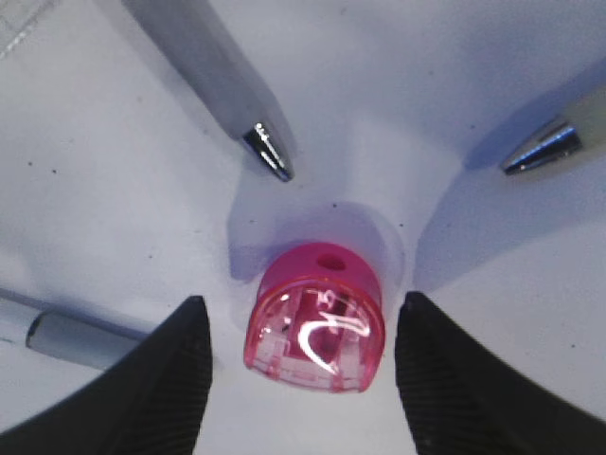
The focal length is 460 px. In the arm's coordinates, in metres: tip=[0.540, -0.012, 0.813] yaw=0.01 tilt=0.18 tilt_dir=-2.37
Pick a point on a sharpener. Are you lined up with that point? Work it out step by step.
Sharpener: at (317, 327)
Spot straight below the gripper: (300, 306)
Gap right in the image ≈ 0.005 m
Gap up in the image ≈ -0.004 m
Image right, in the arm's axes = (cos(yaw), sin(yaw)) = (cos(0.01), sin(0.01)) = (1.000, 0.010)
Image up, in the arm's axes = (-sin(yaw), cos(yaw)) = (-0.010, 1.000)
Move = gap right × image right + gap up × image up = 0.005 × (1.000, 0.010) + (-0.004) × (-0.010, 1.000) = (0.005, -0.004) m
New position = tip + move = (0.540, -0.012) + (0.005, -0.004) = (0.545, -0.016) m
Length of the move = √(0.005² + (-0.004)²) = 0.006 m
Lined up (within 0.02 m)? 0.006 < 0.02, so yes
